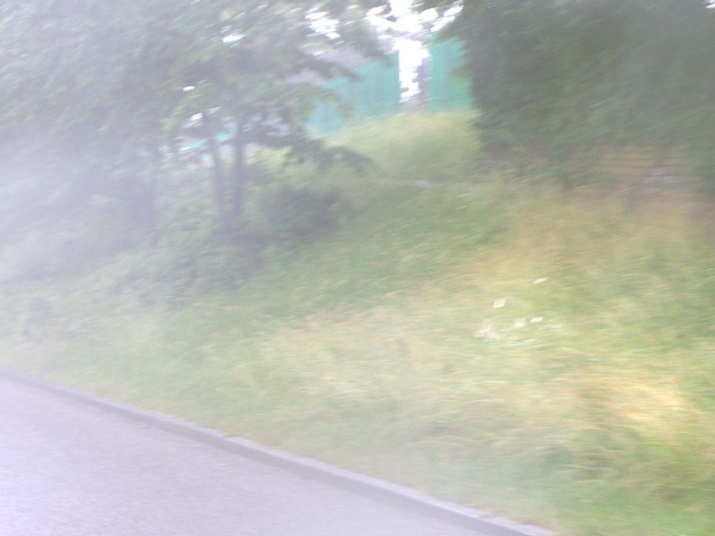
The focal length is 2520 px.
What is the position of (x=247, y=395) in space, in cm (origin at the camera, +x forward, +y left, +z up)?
(1988, 86, -99)

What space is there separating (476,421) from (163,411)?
18.7ft

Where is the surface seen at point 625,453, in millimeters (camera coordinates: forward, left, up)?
(13068, -1391, -954)

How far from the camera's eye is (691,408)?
12.4 metres

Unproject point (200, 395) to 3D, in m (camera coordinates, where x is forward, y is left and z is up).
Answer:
(20.64, 1.28, -1.03)

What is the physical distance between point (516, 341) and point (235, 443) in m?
2.64

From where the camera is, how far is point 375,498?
13723 millimetres

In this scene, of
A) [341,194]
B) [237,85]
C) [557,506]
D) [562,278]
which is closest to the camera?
[557,506]

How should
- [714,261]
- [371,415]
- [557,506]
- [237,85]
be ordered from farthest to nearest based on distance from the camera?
[237,85]
[714,261]
[371,415]
[557,506]

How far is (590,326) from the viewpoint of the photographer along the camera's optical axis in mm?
16445

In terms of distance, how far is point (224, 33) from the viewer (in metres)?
29.0

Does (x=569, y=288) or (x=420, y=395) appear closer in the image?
(x=420, y=395)

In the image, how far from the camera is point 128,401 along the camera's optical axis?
21.7 m

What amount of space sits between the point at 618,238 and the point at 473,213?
8.06 metres

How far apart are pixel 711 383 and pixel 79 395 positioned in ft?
35.6

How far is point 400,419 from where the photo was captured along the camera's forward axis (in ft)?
54.0

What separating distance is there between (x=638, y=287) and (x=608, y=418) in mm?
4627

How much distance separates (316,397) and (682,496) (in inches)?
261

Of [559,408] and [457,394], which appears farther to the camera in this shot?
[457,394]

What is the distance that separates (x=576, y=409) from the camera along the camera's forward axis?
14026 millimetres

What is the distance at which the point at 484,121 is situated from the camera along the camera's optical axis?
43.6m

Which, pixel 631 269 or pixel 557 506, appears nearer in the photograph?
pixel 557 506

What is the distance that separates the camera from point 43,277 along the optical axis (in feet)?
128
